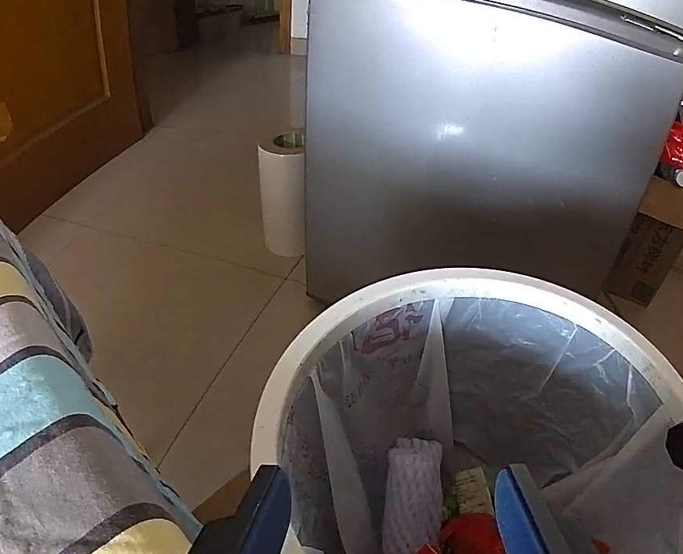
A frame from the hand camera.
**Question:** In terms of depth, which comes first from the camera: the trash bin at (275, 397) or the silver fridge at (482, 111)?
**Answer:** The trash bin.

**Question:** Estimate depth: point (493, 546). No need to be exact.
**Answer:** 277 mm.

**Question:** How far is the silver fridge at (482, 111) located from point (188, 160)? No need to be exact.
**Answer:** 1082 mm.

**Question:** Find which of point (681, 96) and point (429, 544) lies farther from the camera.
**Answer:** Point (681, 96).

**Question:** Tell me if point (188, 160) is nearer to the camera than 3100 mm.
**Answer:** Yes.

